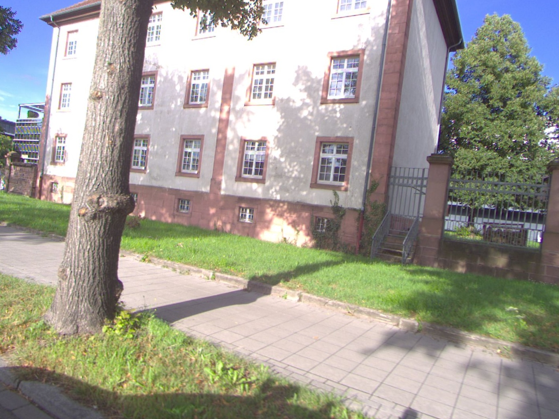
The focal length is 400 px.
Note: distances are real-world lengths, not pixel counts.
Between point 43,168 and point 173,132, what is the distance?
1172 centimetres

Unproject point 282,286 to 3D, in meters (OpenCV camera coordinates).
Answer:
(0.05, 1.24, 6.65)

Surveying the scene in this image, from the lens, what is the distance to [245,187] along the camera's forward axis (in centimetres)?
1773

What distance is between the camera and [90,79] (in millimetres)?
3548

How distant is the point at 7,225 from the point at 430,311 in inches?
438

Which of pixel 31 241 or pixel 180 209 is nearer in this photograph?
pixel 31 241

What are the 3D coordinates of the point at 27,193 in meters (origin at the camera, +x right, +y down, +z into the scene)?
(-17.05, -1.06, 26.20)

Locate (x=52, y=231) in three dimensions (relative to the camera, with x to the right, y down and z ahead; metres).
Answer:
(-5.95, 0.55, 10.18)

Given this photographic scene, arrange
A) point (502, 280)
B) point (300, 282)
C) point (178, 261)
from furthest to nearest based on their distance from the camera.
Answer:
point (502, 280), point (178, 261), point (300, 282)

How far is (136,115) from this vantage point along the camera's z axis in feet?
12.1

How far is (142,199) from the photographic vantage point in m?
20.9

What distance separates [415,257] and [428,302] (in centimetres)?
806

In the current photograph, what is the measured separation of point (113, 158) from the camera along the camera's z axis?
11.8 feet

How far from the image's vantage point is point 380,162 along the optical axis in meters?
14.9

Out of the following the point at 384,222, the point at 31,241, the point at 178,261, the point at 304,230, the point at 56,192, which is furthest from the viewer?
the point at 56,192

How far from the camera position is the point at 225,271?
7261 mm

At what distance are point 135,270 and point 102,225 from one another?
12.7 feet

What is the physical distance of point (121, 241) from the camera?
381 centimetres

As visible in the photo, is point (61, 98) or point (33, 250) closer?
point (33, 250)

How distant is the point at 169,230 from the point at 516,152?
2461 cm

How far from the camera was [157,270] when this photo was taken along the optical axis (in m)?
7.47

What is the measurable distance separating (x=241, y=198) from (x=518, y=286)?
11.2 m

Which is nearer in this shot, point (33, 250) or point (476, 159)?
point (33, 250)
